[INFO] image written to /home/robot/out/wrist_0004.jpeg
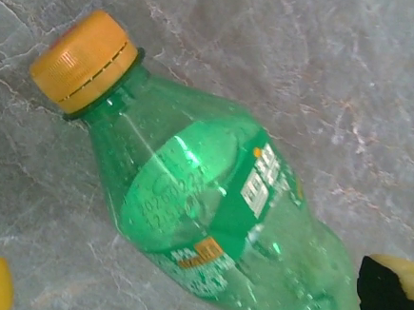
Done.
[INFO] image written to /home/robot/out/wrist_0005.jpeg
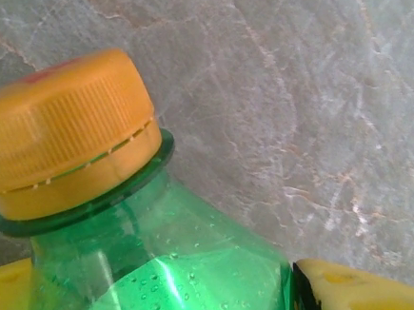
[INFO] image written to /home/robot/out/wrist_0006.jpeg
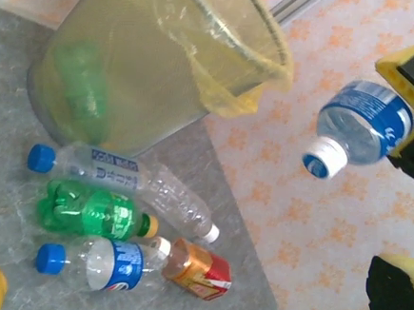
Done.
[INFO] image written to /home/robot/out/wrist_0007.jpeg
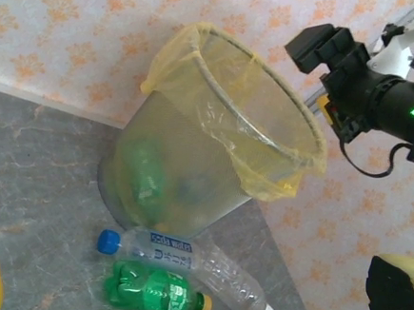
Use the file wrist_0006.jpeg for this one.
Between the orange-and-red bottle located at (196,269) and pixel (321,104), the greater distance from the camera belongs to pixel (321,104).
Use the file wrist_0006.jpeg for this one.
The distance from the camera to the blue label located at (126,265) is 41.8cm.
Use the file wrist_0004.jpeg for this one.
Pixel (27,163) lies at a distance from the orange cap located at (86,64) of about 5.8cm.
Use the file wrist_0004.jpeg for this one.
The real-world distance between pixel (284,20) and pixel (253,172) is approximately 10.8cm.
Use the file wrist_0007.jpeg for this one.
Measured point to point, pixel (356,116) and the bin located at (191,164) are 20.7cm apart.
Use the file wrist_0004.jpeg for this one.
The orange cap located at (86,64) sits 9.5cm from the camera.
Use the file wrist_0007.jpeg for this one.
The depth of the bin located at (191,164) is 49.9cm.
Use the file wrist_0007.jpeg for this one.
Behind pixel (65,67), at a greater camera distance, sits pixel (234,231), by 15.7cm.
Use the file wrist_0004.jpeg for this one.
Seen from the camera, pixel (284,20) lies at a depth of 19.3cm.
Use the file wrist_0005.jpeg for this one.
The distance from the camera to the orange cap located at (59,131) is 6.2cm.
